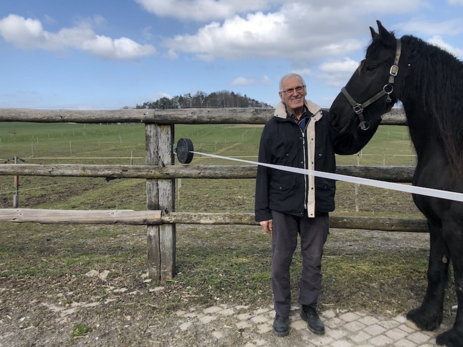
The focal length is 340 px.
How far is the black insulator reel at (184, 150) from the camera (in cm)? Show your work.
Edge pixels: (184, 137), (184, 164)
Real span ≈ 26.3 cm
Apparent span = 164 - 137 = 27 px
Distance from the camera = focal length · real span / apparent span = 340 · 26.3 / 27 = 331.2 cm
